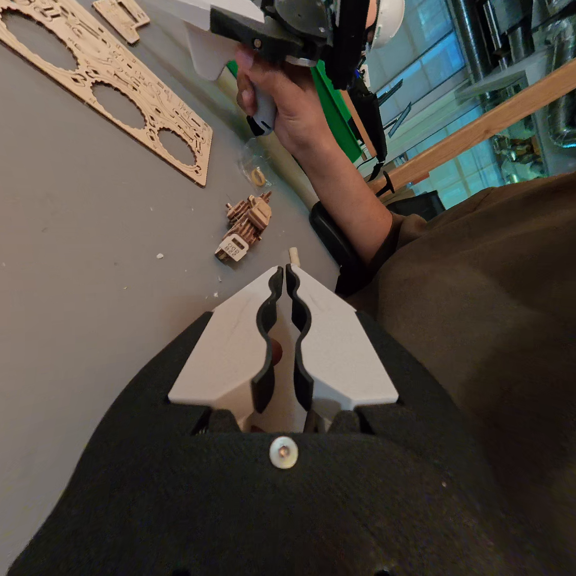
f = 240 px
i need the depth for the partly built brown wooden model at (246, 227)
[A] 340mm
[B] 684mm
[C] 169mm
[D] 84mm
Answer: C
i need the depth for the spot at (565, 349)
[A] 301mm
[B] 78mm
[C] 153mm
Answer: C
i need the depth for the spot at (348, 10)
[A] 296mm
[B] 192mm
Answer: B
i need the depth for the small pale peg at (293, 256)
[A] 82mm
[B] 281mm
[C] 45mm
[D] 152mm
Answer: B
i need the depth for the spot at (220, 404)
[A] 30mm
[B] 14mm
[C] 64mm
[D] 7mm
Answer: C
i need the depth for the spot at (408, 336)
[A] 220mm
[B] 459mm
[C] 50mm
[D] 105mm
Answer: A
